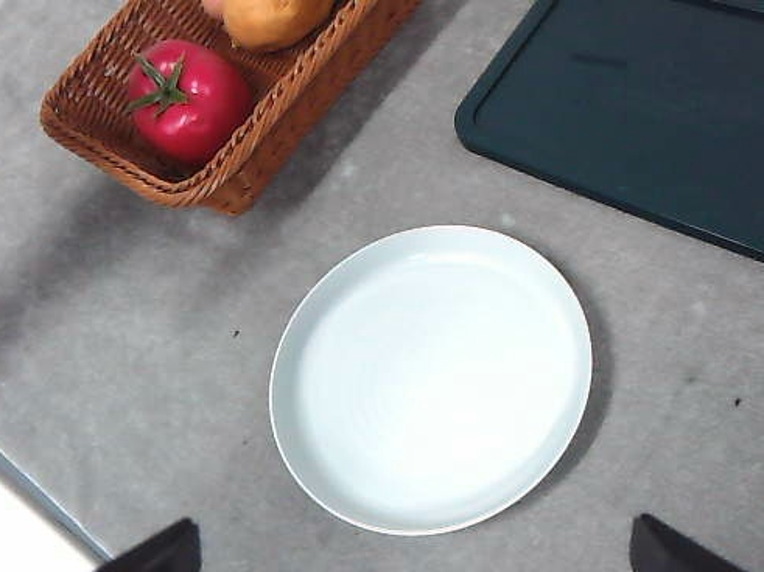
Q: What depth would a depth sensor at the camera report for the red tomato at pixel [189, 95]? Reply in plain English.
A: 45.4 centimeters.
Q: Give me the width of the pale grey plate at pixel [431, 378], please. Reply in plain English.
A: I'd say 18.7 centimeters.
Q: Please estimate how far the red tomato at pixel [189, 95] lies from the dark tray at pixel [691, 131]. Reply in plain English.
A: Somewhere around 31.3 centimeters.
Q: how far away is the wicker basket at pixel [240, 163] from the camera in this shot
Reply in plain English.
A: The depth is 44.1 centimeters.
